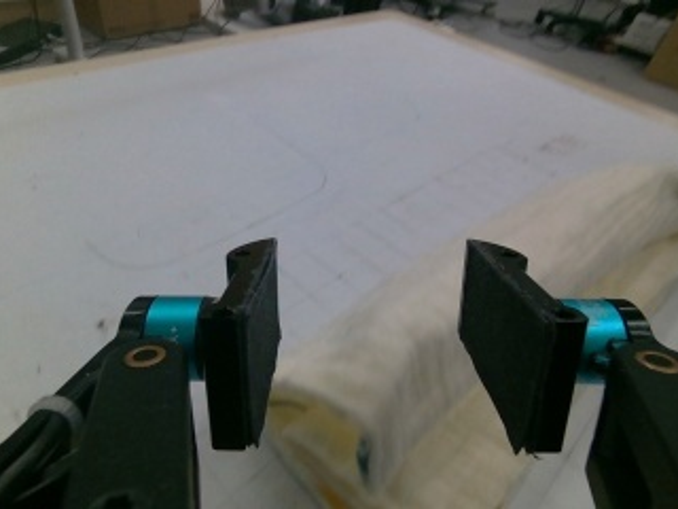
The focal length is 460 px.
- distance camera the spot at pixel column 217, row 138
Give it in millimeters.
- 306mm
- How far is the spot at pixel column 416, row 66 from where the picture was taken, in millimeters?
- 472mm
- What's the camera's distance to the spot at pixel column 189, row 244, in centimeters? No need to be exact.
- 22cm
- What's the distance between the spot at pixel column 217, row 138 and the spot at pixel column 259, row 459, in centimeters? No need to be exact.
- 22cm
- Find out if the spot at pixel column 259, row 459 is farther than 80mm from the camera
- yes
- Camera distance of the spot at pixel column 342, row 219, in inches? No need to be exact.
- 10in
